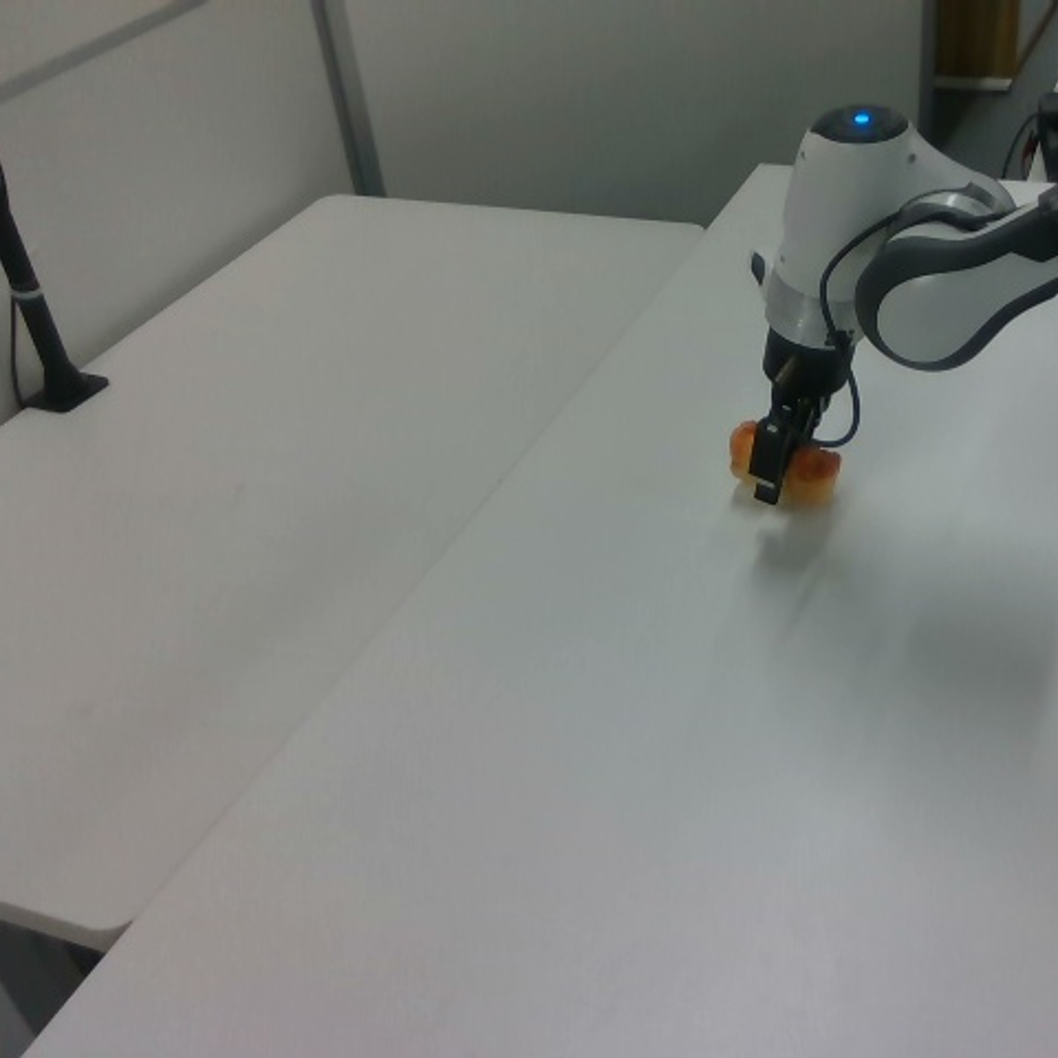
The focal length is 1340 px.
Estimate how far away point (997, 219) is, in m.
0.987
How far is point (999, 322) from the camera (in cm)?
93.6
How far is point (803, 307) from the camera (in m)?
1.059
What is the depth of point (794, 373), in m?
1.110
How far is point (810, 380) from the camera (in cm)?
111.2
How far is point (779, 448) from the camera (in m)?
1.126
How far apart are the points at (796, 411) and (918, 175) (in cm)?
23.0
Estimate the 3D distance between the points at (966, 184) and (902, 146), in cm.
5.8
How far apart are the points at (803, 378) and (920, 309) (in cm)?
19.4
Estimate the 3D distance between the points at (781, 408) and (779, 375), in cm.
3.1
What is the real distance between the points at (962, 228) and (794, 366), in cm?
20.2
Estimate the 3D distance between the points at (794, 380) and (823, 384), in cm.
2.4
